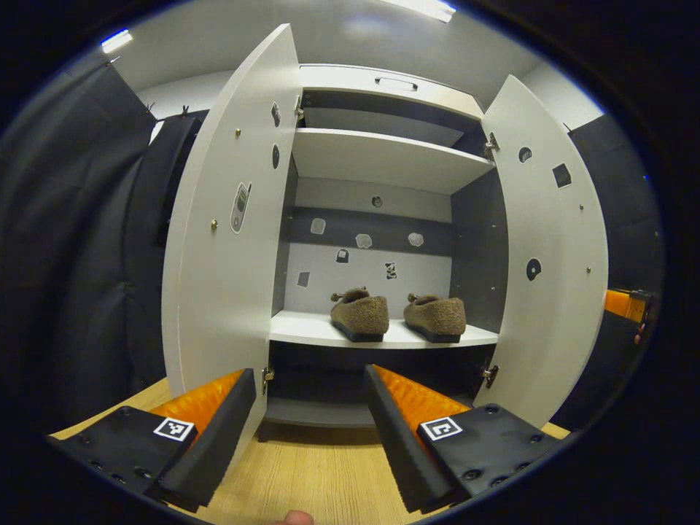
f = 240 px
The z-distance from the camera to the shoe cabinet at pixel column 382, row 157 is 54.6 cm.
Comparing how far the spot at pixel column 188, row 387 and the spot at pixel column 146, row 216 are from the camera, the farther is the spot at pixel column 146, row 216.
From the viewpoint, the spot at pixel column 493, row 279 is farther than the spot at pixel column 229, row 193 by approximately 33.4 cm.
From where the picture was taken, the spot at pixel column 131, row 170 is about 60.7 cm away.
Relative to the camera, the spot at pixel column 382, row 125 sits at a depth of 58.4 cm.
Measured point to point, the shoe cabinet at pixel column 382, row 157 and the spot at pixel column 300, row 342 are 52.7 cm apart.
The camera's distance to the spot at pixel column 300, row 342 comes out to 39.3 cm.
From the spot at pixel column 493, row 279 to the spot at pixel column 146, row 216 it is 122.3 cm.
